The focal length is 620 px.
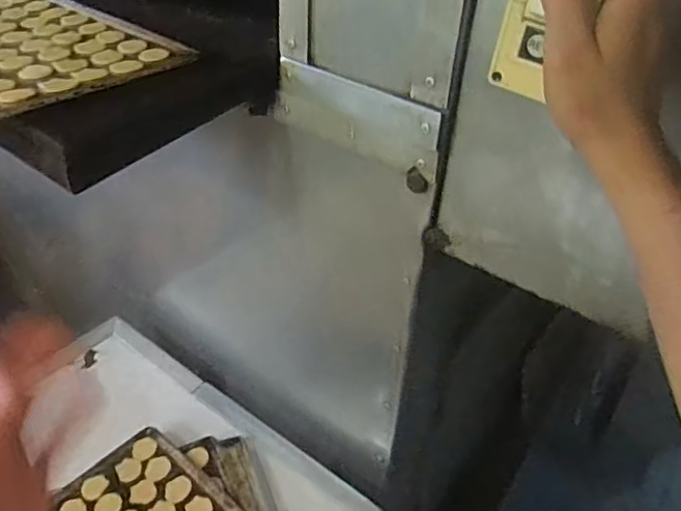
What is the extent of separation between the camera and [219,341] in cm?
107.0

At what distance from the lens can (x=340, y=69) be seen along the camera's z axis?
0.593 metres

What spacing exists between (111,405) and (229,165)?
401 millimetres

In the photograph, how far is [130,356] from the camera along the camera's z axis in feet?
3.348

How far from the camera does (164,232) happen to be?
3.434 ft

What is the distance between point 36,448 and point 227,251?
1.892 feet

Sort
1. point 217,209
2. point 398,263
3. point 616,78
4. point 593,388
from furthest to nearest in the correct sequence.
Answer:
point 593,388
point 217,209
point 398,263
point 616,78

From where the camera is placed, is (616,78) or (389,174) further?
(389,174)

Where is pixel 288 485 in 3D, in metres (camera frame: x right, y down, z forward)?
(-0.070, 0.301, 0.868)

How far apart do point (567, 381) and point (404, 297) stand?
0.871 metres

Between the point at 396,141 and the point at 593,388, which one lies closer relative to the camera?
the point at 396,141

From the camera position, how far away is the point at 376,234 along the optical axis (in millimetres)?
694

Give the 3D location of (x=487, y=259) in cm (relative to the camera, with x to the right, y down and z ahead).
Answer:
(14.0, 0.1, 59.9)

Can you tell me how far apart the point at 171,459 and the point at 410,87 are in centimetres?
59.0

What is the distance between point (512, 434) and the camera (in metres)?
1.506

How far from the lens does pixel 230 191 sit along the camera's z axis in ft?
2.999

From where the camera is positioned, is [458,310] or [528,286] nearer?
[528,286]

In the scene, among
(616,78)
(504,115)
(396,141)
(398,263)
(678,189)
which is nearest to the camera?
(616,78)

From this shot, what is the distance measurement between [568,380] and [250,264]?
843mm

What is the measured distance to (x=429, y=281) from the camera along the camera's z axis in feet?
4.755

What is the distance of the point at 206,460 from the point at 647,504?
42.20 inches

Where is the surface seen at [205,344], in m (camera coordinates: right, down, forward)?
(-0.234, 0.148, 1.089)

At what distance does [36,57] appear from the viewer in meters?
0.599
